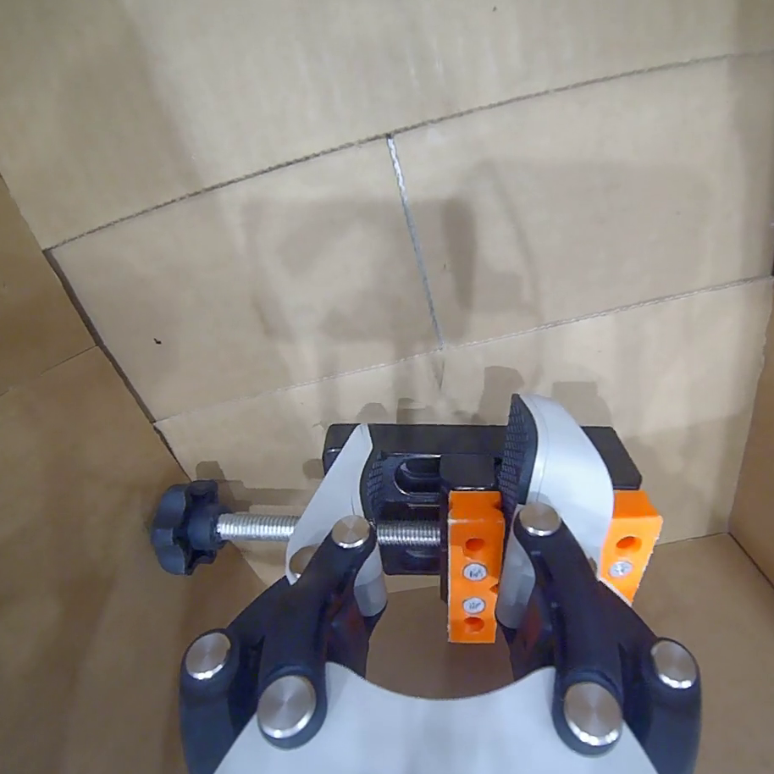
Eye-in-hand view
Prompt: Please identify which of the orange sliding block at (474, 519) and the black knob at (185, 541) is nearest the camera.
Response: orange sliding block

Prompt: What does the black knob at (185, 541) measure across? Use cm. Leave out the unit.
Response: 2.2

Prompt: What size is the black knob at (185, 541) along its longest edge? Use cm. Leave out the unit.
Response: 3.3

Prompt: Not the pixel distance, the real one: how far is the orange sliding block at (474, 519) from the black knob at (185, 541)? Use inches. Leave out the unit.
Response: 4.4

